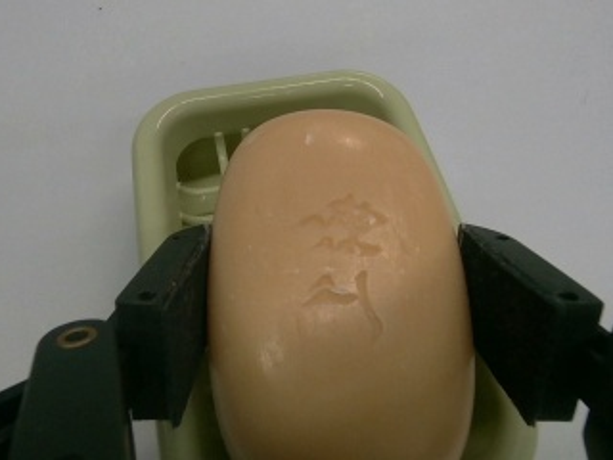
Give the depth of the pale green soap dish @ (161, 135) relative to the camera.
Somewhere near 120 mm.
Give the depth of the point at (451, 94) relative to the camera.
Somewhere near 173 mm.
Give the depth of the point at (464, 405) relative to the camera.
Somewhere near 78 mm.
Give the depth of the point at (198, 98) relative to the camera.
Somewhere near 123 mm.
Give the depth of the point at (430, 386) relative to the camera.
Somewhere near 73 mm.
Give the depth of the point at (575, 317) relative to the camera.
Somewhere near 66 mm.
